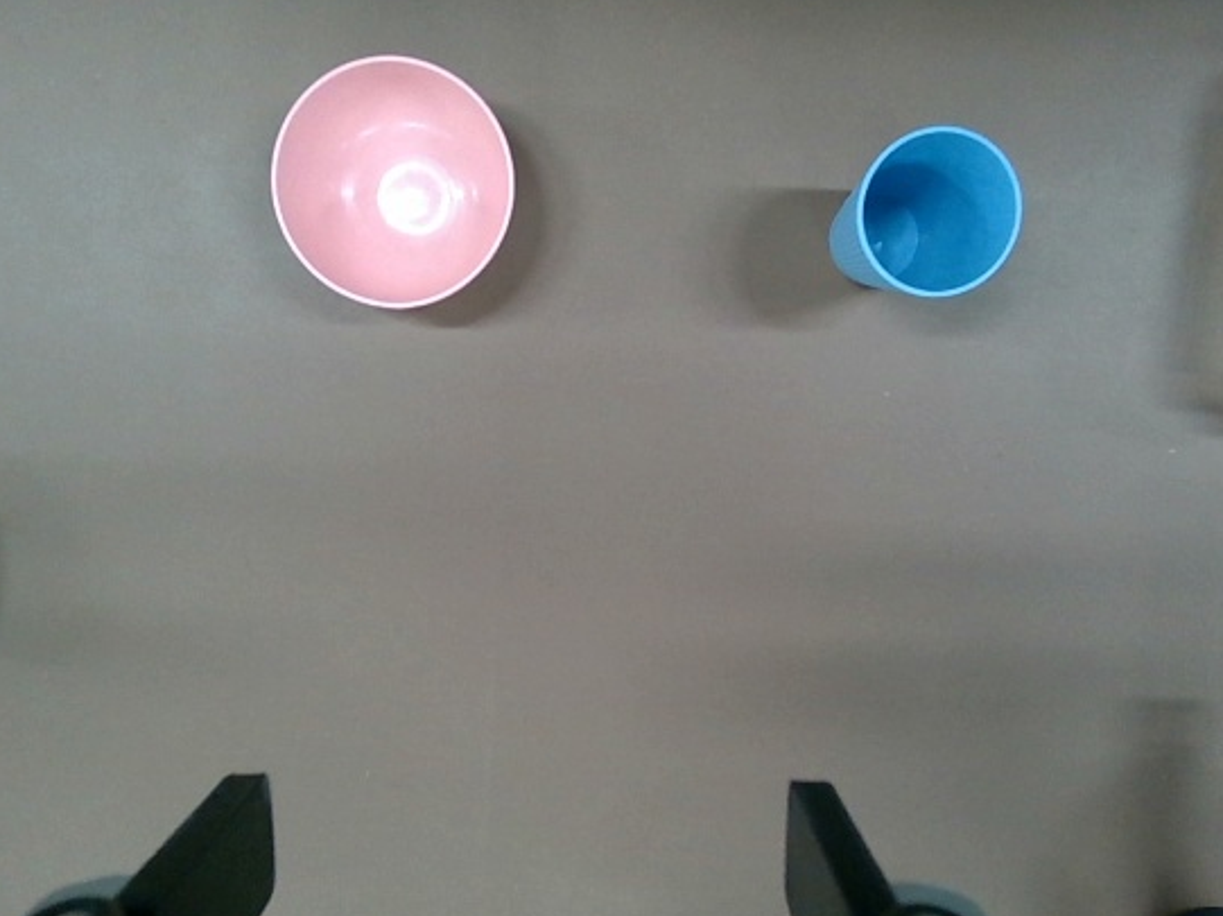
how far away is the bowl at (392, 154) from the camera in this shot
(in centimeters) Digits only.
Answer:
52.3
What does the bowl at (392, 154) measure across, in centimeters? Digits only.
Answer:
13.6
